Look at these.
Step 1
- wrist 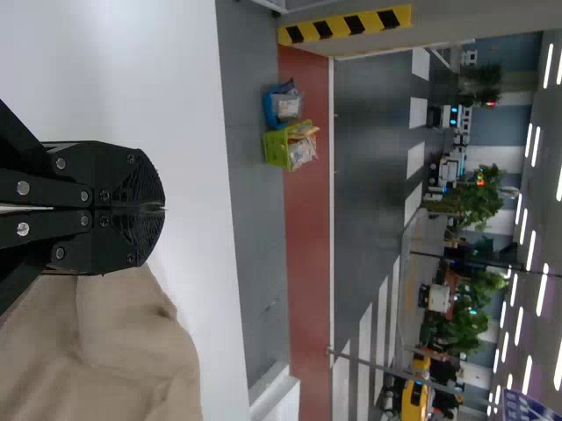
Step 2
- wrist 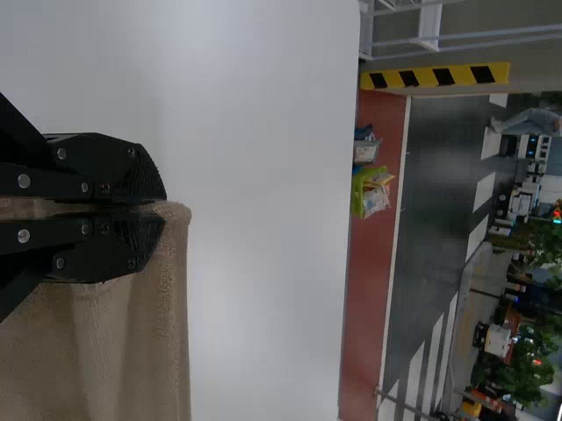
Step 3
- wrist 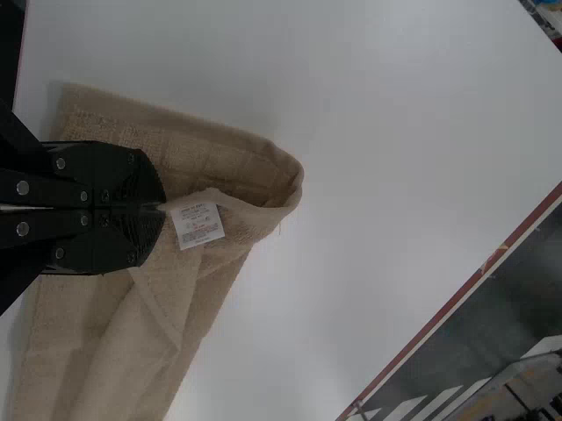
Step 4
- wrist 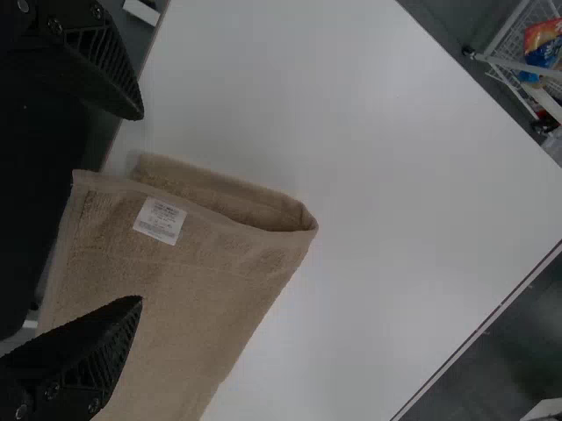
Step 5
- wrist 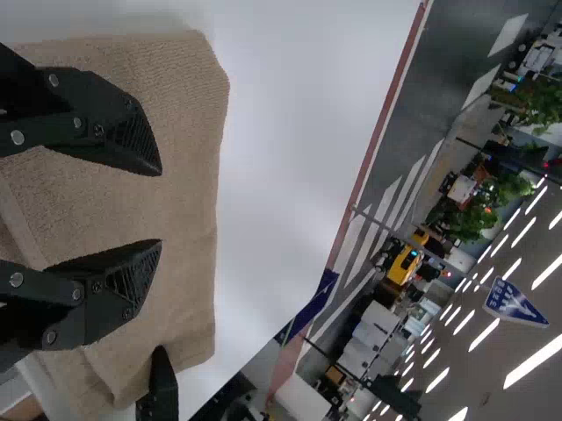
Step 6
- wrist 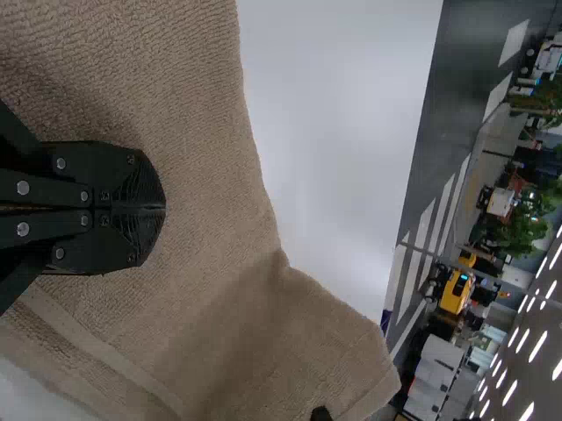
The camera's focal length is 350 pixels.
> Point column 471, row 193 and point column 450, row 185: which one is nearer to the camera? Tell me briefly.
Point column 450, row 185 is closest.
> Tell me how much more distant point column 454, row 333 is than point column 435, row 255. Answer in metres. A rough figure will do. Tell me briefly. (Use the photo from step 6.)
by 5.2m
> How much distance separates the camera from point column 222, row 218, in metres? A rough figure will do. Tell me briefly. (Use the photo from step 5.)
I'd say 0.4m.
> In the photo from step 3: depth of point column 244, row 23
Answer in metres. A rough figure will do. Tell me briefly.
Roughly 0.2m.
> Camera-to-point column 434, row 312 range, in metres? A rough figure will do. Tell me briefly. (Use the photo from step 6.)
It's roughly 8.4m from the lens.
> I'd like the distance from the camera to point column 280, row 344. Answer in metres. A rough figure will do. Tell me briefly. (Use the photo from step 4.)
Roughly 0.4m.
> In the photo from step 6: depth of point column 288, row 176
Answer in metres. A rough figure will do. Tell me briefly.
0.3m.
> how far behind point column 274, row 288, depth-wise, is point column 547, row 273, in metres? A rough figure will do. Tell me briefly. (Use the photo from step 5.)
By about 5.1m.
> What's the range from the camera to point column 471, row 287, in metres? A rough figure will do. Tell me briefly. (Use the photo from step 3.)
Estimated at 2.9m.
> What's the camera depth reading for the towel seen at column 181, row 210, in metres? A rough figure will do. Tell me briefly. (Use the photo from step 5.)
Depth: 0.3m.
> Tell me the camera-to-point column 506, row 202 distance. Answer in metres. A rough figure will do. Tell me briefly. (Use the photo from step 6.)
8.2m or so.
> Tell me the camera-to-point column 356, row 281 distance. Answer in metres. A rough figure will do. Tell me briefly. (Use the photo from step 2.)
Estimated at 2.6m.
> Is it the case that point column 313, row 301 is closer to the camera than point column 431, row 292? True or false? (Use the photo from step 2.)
True
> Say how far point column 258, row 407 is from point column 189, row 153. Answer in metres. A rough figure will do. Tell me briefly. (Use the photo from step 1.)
That's roughly 2.2m.
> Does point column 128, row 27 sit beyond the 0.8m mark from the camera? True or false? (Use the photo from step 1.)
False
